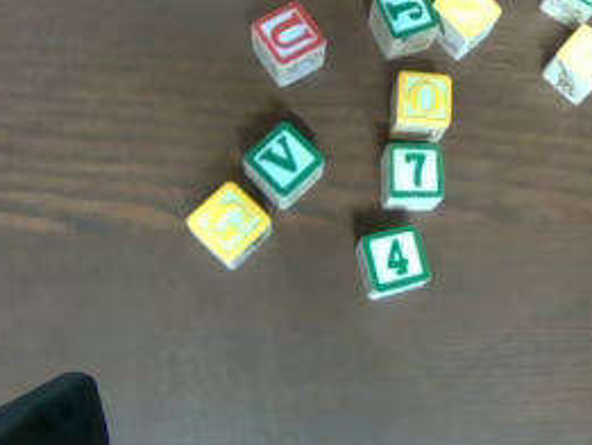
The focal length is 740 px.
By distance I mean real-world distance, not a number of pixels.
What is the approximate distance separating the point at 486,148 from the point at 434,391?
14.0cm

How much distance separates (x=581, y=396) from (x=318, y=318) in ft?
0.494

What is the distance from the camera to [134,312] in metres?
0.401

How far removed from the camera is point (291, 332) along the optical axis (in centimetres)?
39.9

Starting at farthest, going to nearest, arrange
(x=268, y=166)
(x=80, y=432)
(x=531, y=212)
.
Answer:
1. (x=531, y=212)
2. (x=268, y=166)
3. (x=80, y=432)

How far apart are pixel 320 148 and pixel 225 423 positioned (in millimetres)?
151

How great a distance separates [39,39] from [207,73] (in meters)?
0.090

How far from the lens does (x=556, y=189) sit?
0.416 metres

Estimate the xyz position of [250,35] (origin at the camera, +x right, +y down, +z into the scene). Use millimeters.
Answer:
(-25, -108, 433)

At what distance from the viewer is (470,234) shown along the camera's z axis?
41.0cm

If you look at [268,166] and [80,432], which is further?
[268,166]

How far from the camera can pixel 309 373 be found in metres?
0.395

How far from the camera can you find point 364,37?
434 mm

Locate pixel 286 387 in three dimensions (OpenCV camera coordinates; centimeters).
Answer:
(-0.3, 8.3, 39.4)

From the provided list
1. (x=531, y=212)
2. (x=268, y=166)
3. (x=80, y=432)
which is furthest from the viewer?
(x=531, y=212)

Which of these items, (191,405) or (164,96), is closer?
(191,405)

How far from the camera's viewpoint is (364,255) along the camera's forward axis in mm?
381

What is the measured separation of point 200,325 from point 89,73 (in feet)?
0.494

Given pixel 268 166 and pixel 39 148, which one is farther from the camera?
pixel 39 148

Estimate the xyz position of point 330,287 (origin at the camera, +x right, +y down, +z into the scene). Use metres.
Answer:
(0.020, 0.034, 0.404)

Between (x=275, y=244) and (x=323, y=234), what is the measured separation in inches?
1.01

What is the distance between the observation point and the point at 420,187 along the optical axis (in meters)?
0.384

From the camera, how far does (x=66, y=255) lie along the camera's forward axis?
1.333ft
